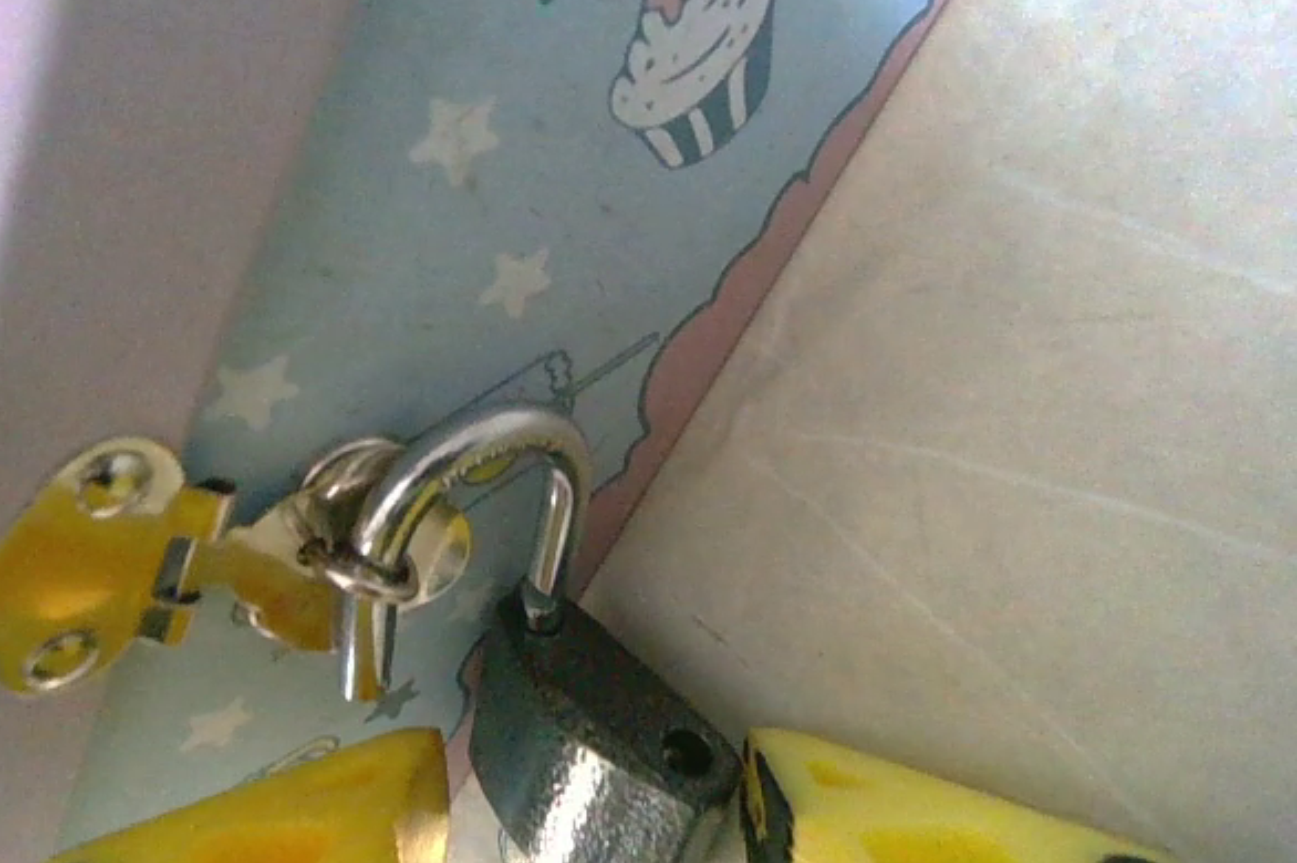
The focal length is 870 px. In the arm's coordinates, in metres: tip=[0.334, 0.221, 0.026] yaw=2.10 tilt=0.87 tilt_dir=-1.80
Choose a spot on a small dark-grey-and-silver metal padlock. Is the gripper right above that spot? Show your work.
Small dark-grey-and-silver metal padlock: at (589, 764)
Where the gripper would land: (592, 773)
Error right in the picture ≈ 0.002 m
Error up in the picture ≈ 0.002 m
Picture right, in the arm's axes = (cos(yaw), sin(yaw)) = (cos(2.10), sin(2.10)) = (-0.505, 0.863)
Picture up, in the arm's axes = (-sin(yaw), cos(yaw)) = (-0.863, -0.505)
Move = error right × picture right + error up × picture up = 0.002 × (-0.505, 0.863) + 0.002 × (-0.863, -0.505) = (-0.003, 0.001) m
Goal = tip + move = (0.334, 0.221) + (-0.003, 0.001) = (0.331, 0.222) m
Length of the move = √((-0.003)² + 0.001²) = 0.003 m
Lined up (within 0.02 m)? 0.003 < 0.02, so yes
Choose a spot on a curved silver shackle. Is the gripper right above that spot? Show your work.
Curved silver shackle: at (490, 454)
Where the gripper would land: (592, 773)
Error right in the picture ≈ 0.007 m (as if seen from straight overhead; perspective puts the point's pixel left of the landing spot)
Error up in the picture ≈ 0.033 m
Picture right, in the arm's axes = (cos(yaw), sin(yaw)) = (cos(2.10), sin(2.10)) = (-0.505, 0.863)
Picture up, in the arm's axes = (-sin(yaw), cos(yaw)) = (-0.863, -0.505)
Move = error right × picture right + error up × picture up = 0.007 × (-0.505, 0.863) + 0.033 × (-0.863, -0.505) = (-0.032, -0.011) m
Goal = tip + move = (0.334, 0.221) + (-0.032, -0.011) = (0.302, 0.210) m
Length of the move = √((-0.032)² + (-0.011)²) = 0.034 m
Lined up (within 0.02 m)? 0.034 ≥ 0.02, so no
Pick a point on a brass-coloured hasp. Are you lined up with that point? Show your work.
Brass-coloured hasp: at (102, 565)
Where the gripper would land: (592, 773)
Error right in the picture ≈ -0.005 m
Error up in the picture ≈ 0.024 m
Picture right, in the arm's axes = (cos(yaw), sin(yaw)) = (cos(2.10), sin(2.10)) = (-0.505, 0.863)
Picture up, in the arm's axes = (-sin(yaw), cos(yaw)) = (-0.863, -0.505)
Move = error right × picture right + error up × picture up = -0.005 × (-0.505, 0.863) + 0.024 × (-0.863, -0.505) = (-0.018, -0.016) m
Goal = tip + move = (0.334, 0.221) + (-0.018, -0.016) = (0.316, 0.205) m
Length of the move = √((-0.018)² + (-0.016)²) = 0.024 m
Lined up (within 0.02 m)? 0.024 ≥ 0.02, so no
